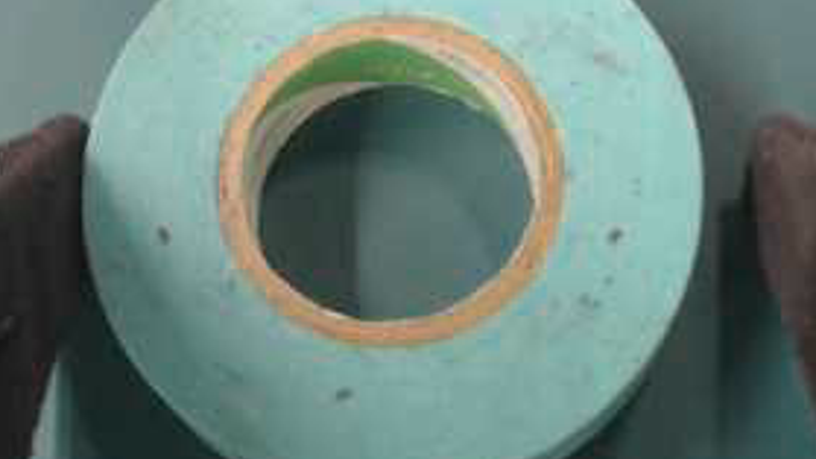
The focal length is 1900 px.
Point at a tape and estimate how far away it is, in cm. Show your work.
Pixel: (422, 416)
Endpoints: (116, 62), (663, 336)
Size in the image = √((663 − 116)² + (336 − 62)²) = 612 px
Physical size ≈ 5.3 cm
Depth = focal length × physical size ÷ size in the image = 1900 × 5.3 ÷ 612 = 16.5 cm
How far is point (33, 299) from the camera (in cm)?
14.7
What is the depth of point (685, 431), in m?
0.17
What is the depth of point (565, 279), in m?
0.16
